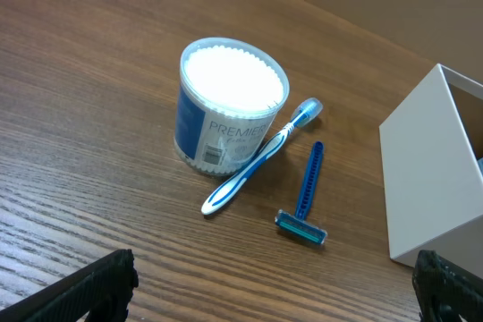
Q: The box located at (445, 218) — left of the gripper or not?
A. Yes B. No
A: B.
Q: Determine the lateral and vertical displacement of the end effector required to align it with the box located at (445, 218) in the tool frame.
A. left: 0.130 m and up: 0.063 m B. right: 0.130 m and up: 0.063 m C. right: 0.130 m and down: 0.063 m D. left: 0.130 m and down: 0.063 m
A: C.
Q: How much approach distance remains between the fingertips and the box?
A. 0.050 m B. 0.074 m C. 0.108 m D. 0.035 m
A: C.
